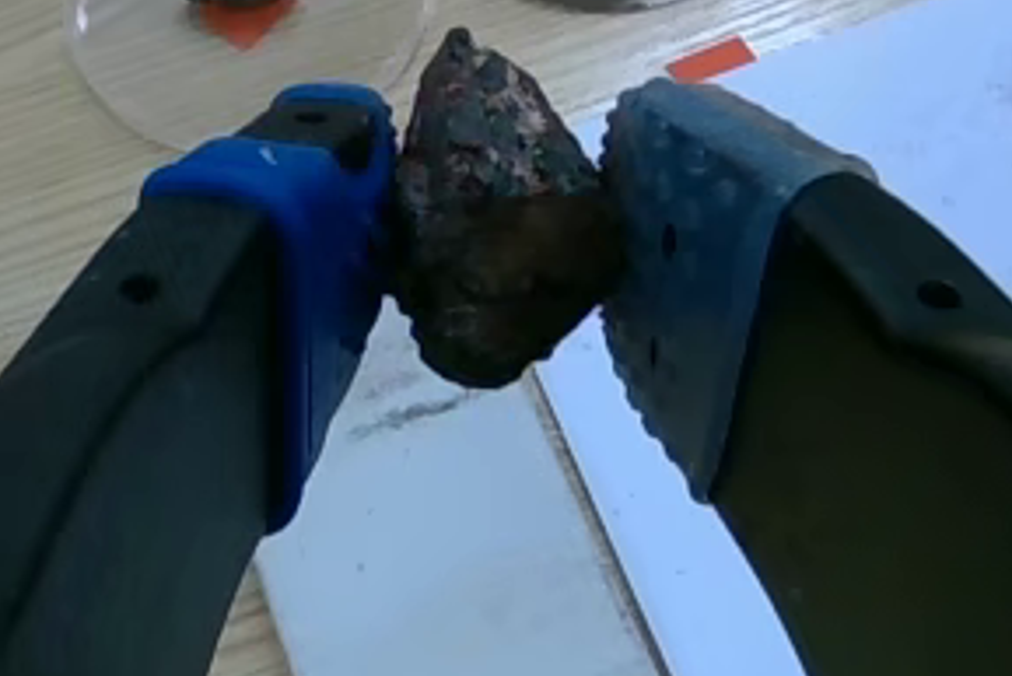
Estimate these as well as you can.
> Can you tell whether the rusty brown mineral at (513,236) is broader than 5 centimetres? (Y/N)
N
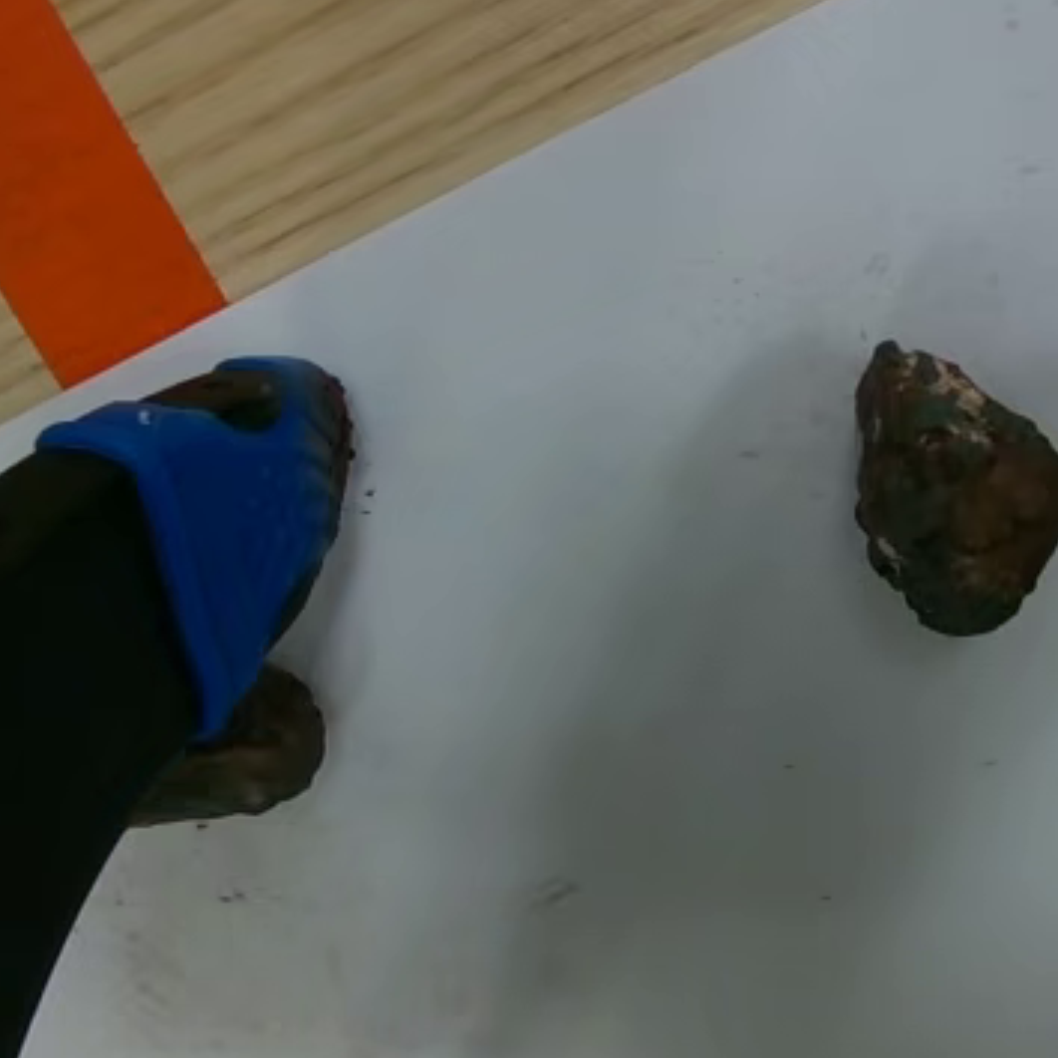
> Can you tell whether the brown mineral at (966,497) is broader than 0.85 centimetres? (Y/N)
Y
